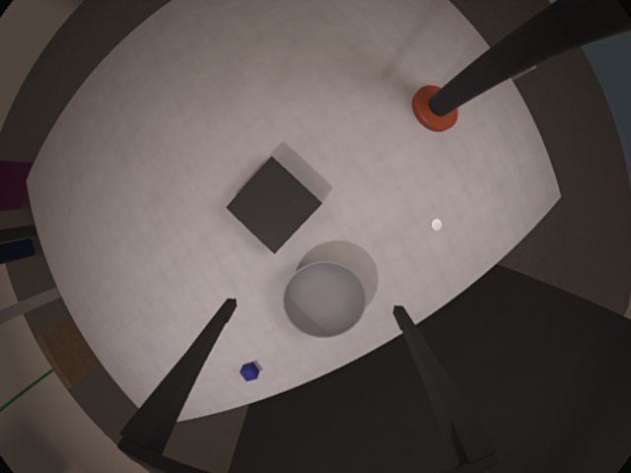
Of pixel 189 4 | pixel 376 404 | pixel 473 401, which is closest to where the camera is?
pixel 189 4

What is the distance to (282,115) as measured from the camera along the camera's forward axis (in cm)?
36.4

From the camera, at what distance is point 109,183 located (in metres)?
0.377

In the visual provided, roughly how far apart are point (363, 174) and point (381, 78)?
18.9cm

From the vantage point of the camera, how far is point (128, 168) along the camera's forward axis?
37.3 cm

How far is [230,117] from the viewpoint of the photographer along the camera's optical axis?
1.194ft

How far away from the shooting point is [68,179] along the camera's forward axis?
1.223 ft

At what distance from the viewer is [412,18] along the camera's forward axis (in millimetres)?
328

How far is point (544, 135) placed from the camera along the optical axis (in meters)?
1.180

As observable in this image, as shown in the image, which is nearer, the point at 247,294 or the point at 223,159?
the point at 223,159

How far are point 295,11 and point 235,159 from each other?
1.125ft

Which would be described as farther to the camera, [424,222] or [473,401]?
[473,401]

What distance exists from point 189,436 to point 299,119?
2802 mm

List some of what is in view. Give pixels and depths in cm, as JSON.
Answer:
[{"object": "bowl", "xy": [324, 300], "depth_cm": 40.2}, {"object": "box", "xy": [273, 205], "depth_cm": 35.3}, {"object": "coin", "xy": [436, 225], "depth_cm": 38.6}, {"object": "cube", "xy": [249, 371], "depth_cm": 40.0}]

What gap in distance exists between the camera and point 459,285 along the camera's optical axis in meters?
0.404

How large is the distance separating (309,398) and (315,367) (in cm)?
58.3

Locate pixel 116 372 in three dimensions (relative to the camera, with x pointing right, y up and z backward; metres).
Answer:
(-0.586, -0.403, -0.446)

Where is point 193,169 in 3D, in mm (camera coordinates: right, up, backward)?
(-217, 118, -376)
